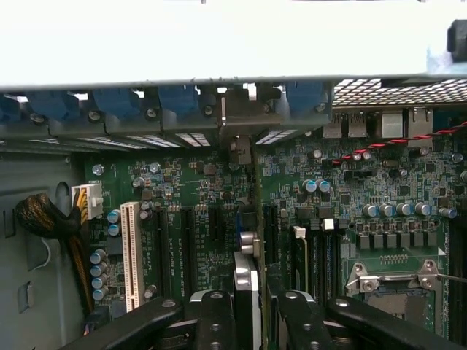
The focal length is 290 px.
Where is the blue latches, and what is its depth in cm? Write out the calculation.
Pixel: (179, 100)
Opposite edges: (160, 101), (198, 99)
Apparent size = sqrt((198 - 160)^2 + (101 - 99)^2) = 38 px
True size ≈ 1.2 cm
Distance = focal length * true size / apparent size = 290 * 1.2 / 38 = 9.2 cm
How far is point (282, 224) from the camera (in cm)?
21.7
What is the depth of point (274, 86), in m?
0.10
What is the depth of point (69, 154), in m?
0.20
